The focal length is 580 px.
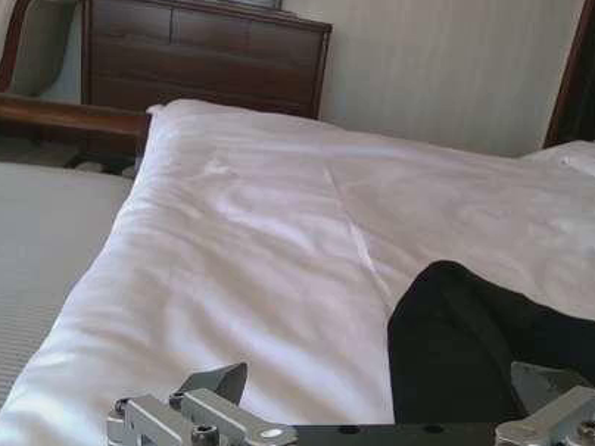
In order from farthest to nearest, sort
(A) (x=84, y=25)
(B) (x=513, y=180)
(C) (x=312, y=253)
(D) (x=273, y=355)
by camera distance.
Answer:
(A) (x=84, y=25), (B) (x=513, y=180), (C) (x=312, y=253), (D) (x=273, y=355)

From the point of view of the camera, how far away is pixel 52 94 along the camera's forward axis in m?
3.213

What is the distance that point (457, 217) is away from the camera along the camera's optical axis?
0.899 m

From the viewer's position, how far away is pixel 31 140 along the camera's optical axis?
3095 mm

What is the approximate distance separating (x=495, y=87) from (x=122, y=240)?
10.874 feet

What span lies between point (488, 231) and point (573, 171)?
833 millimetres

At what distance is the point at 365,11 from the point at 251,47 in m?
0.848

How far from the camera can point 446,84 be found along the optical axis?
3.503 meters

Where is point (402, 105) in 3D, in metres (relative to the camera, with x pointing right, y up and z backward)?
(0.645, 0.717, -3.522)

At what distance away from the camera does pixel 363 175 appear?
3.375 feet

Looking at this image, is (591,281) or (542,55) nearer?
(591,281)

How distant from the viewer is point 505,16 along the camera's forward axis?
3.397 m

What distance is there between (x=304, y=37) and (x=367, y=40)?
2.135ft

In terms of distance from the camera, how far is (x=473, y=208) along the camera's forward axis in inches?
37.57

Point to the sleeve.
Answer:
[457,324]

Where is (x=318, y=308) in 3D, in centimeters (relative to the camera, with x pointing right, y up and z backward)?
(2.1, -8.1, -54.8)

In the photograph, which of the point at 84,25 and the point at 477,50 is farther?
the point at 477,50

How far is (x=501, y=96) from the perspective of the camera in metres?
3.555
